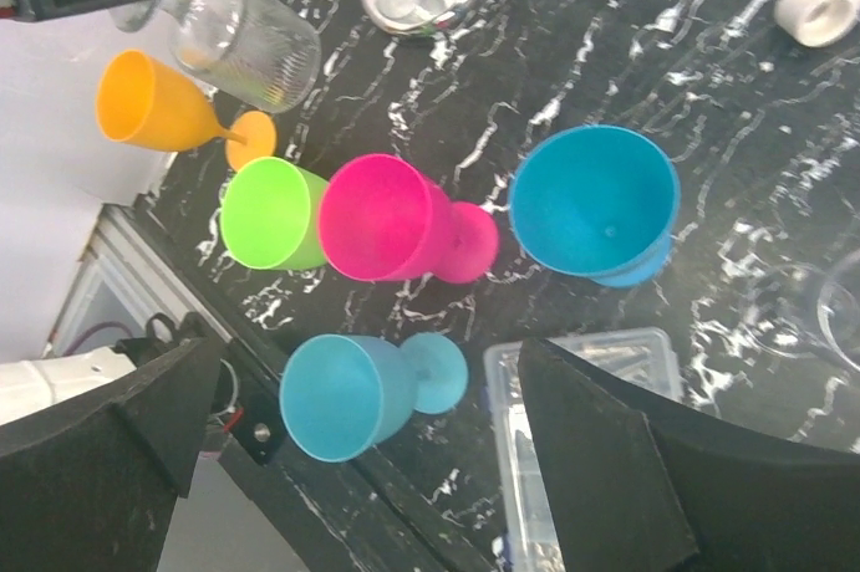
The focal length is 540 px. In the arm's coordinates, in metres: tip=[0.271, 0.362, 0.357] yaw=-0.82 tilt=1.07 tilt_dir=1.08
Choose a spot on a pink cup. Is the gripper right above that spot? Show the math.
Pink cup: pixel (397, 235)
Spot straight below the gripper: (576, 340)
Offset right in the image ≈ -0.121 m
Offset up in the image ≈ 0.084 m
Image right, in the arm's axes = (cos(yaw), sin(yaw)) = (cos(-0.82), sin(-0.82)) = (0.682, -0.731)
Image up, in the arm's axes = (-sin(yaw), cos(yaw)) = (0.731, 0.682)
Move = offset right × image right + offset up × image up = -0.121 × (0.682, -0.731) + 0.084 × (0.731, 0.682) = (-0.021, 0.146) m
Target = tip + move = (0.271, 0.362) + (-0.021, 0.146) = (0.250, 0.508) m
Length of the move = √((-0.021)² + 0.146²) = 0.148 m
Lined up (within 0.02 m)? 0.148 ≥ 0.02, so no
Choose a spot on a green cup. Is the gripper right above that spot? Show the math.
Green cup: pixel (269, 210)
Spot straight below the gripper: (576, 340)
Offset right in the image ≈ -0.210 m
Offset up in the image ≈ 0.105 m
Image right, in the arm's axes = (cos(yaw), sin(yaw)) = (cos(-0.82), sin(-0.82)) = (0.682, -0.731)
Image up, in the arm's axes = (-sin(yaw), cos(yaw)) = (0.731, 0.682)
Move = offset right × image right + offset up × image up = -0.210 × (0.682, -0.731) + 0.105 × (0.731, 0.682) = (-0.066, 0.225) m
Target = tip + move = (0.271, 0.362) + (-0.066, 0.225) = (0.205, 0.587) m
Length of the move = √((-0.066)² + 0.225²) = 0.234 m
Lined up (within 0.02 m)? 0.234 ≥ 0.02, so no
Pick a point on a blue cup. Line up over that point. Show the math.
Blue cup: pixel (360, 382)
Spot straight below the gripper: (576, 340)
Offset right in the image ≈ -0.150 m
Offset up in the image ≈ -0.033 m
Image right, in the arm's axes = (cos(yaw), sin(yaw)) = (cos(-0.82), sin(-0.82)) = (0.682, -0.731)
Image up, in the arm's axes = (-sin(yaw), cos(yaw)) = (0.731, 0.682)
Move = offset right × image right + offset up × image up = -0.150 × (0.682, -0.731) + (-0.033) × (0.731, 0.682) = (-0.126, 0.087) m
Target = tip + move = (0.271, 0.362) + (-0.126, 0.087) = (0.145, 0.449) m
Length of the move = √((-0.126)² + 0.087²) = 0.153 m
Lined up already (within 0.02 m)? 0.153 ≥ 0.02, so no
